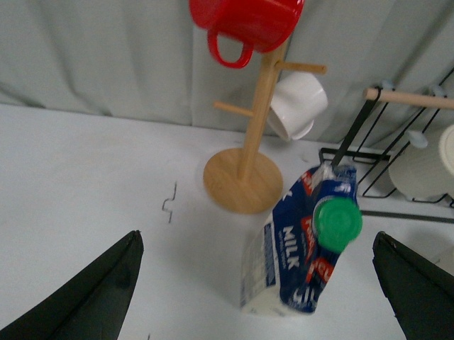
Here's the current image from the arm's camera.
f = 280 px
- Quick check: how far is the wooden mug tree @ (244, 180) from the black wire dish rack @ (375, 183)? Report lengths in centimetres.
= 22.4
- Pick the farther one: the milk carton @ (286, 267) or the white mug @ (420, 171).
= white mug
